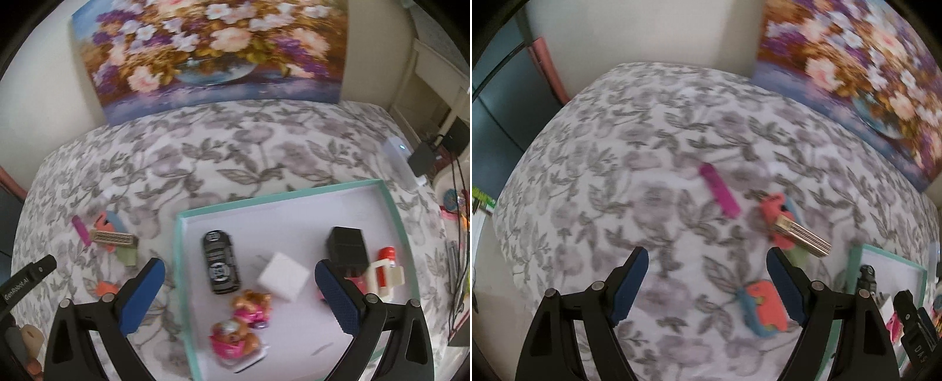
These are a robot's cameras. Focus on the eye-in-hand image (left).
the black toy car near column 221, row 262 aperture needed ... 3.2 cm.
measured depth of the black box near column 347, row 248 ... 16.1 cm.
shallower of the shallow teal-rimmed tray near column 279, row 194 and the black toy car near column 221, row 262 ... The black toy car.
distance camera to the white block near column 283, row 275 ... 16.7 cm.
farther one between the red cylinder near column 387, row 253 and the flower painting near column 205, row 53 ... The flower painting.
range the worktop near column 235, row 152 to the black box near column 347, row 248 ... 21.1 cm.
